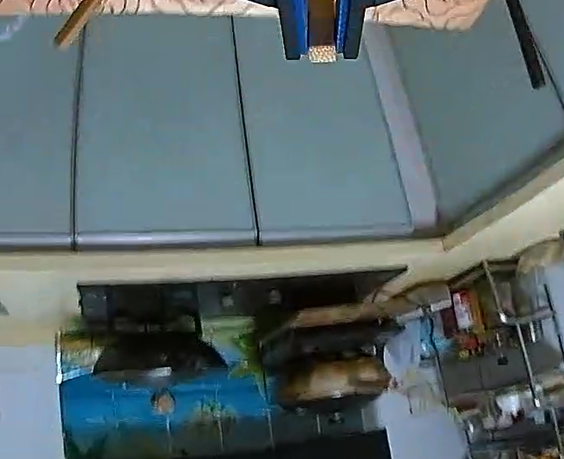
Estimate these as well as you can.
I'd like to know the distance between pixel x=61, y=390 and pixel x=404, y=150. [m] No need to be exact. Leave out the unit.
1.1
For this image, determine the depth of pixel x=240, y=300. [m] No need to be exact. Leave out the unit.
1.3
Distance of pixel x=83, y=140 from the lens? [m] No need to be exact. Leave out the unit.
1.0
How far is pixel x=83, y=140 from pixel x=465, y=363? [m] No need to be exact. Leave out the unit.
1.3
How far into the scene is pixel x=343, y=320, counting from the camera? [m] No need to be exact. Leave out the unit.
1.2
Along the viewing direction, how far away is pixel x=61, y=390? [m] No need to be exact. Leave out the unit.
1.3
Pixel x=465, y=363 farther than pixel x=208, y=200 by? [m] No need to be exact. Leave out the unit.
0.5
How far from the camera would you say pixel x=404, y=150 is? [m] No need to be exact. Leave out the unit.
1.3
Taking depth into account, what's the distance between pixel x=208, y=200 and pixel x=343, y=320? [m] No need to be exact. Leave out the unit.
0.4
